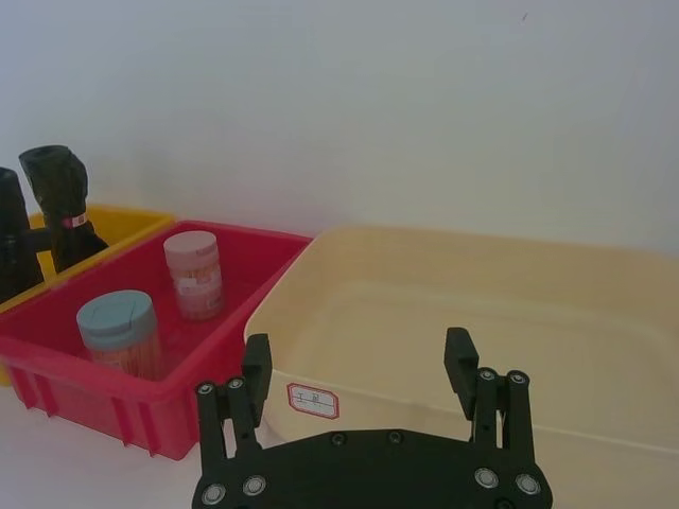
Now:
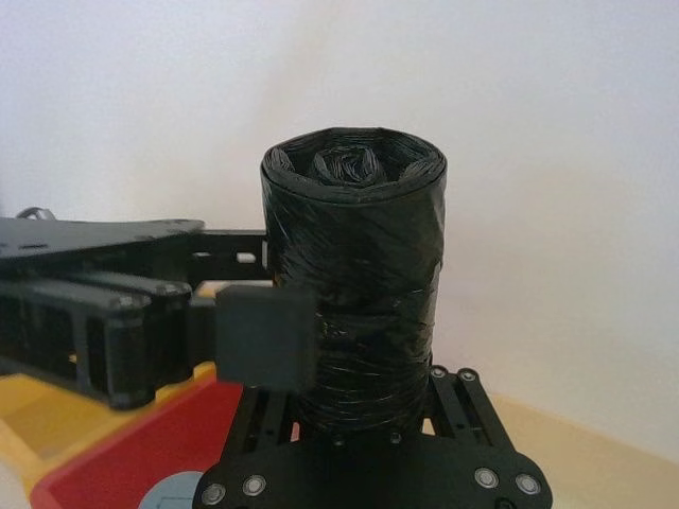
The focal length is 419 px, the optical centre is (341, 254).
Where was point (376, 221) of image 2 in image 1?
moved
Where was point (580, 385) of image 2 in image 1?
[426, 195]
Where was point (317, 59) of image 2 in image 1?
out of view
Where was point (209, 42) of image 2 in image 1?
out of view
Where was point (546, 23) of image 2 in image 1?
out of view
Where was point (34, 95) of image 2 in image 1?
out of view
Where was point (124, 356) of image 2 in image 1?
on the gripper
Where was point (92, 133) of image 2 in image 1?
out of view
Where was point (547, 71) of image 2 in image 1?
out of view
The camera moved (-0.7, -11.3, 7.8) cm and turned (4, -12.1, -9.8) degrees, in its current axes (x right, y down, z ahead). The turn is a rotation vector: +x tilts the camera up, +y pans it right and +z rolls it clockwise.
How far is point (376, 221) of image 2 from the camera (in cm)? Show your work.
Match in image 1: it moved, so can't triangulate
Estimated depth ~ 9.1 cm
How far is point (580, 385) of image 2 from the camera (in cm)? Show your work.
Match in image 1: (426, 195)
Lens distortion: small
With the camera's turn undone = (426, 195) rotated by (-4, 12.1, 9.8) degrees = (530, 246)
Parallax in y = 246 - 385 = -139 px
Pixels from centre = 246 - 254 = -8 px
Depth = (focal length * move down - pixels from centre * move ahead) / parallax = (419 * (-11.3) - (-8) * 7.8) / (-139) = (-4734.7 - (-62.4)) / (-139) = -4672.3 / (-139) = 33.6 cm
